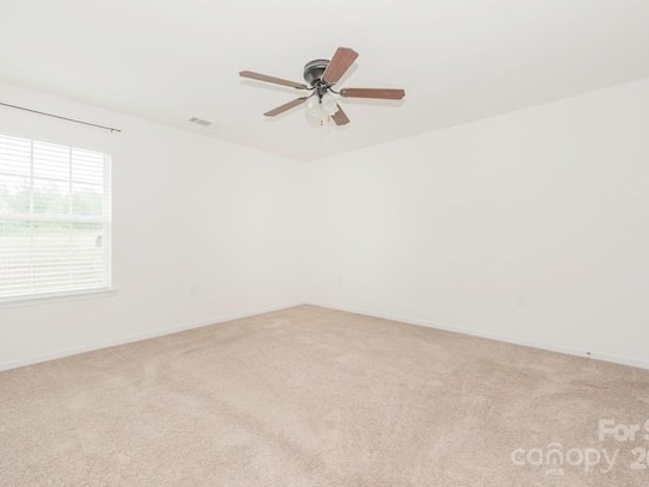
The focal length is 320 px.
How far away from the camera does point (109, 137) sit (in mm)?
3708

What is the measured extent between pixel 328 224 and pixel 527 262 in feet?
10.1

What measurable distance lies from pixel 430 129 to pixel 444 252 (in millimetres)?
1607

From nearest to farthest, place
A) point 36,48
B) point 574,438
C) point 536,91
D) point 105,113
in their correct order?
point 574,438 → point 36,48 → point 536,91 → point 105,113

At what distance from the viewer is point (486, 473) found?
5.26ft

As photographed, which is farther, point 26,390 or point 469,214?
point 469,214

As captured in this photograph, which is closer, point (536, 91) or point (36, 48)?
point (36, 48)

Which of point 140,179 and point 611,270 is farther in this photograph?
point 140,179

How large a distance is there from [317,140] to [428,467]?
402 centimetres

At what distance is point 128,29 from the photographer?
2268 millimetres

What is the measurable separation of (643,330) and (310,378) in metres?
3.02

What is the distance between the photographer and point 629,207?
2.85 meters

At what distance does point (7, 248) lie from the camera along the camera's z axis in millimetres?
3134

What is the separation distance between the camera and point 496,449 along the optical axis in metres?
1.78

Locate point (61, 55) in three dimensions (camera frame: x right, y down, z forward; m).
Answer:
(-2.03, -1.46, 2.61)

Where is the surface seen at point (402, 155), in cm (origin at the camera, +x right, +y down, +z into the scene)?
(112, -124, 453)

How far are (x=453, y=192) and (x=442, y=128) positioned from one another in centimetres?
85

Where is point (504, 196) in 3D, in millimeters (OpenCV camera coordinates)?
(2068, -543, 3611)

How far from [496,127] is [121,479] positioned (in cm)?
439

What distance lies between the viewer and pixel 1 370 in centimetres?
306

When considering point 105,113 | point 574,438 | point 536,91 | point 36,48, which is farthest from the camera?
point 105,113

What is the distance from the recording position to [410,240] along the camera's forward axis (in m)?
4.45

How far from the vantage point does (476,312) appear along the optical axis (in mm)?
3841
